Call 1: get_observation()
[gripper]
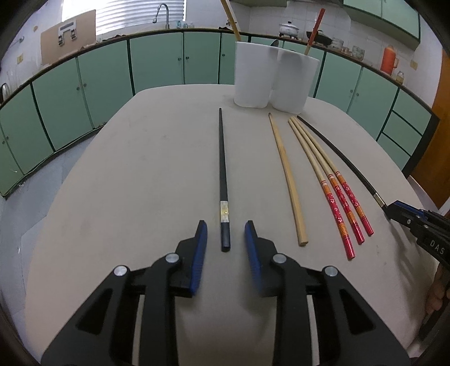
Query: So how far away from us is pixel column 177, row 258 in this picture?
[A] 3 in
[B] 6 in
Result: [A] 3 in
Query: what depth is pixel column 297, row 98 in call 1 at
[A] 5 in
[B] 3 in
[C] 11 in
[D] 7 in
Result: [C] 11 in
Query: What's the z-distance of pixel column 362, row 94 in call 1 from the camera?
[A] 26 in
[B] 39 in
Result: [B] 39 in
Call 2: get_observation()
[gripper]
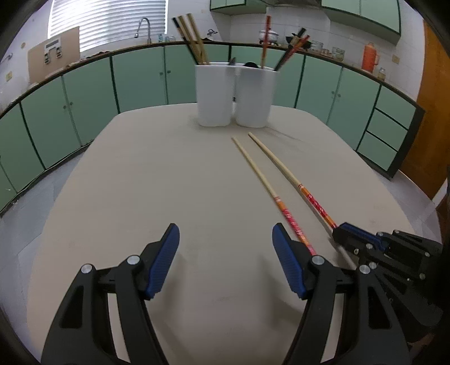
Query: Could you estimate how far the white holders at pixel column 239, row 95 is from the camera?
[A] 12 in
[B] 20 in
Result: [A] 12 in
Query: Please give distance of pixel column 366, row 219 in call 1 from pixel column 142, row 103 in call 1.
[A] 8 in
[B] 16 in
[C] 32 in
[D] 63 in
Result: [B] 16 in
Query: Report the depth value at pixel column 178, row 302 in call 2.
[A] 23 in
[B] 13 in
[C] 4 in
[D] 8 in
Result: [C] 4 in
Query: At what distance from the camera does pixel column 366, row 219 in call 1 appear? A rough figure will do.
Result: 5 in
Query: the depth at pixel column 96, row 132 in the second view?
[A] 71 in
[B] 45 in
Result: [B] 45 in
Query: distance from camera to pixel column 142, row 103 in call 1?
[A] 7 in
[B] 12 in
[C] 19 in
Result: [B] 12 in
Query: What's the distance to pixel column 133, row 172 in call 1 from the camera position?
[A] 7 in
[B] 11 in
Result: [A] 7 in
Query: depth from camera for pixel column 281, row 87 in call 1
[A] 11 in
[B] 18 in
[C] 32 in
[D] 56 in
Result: [A] 11 in
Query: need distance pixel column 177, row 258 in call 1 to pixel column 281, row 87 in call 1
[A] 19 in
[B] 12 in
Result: [B] 12 in
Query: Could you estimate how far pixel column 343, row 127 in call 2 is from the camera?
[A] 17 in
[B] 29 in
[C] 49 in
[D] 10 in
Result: [C] 49 in
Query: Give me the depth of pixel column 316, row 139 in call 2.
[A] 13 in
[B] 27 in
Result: [A] 13 in
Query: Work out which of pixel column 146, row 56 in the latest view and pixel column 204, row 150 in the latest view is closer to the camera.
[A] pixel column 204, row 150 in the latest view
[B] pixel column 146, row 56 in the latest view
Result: [A] pixel column 204, row 150 in the latest view
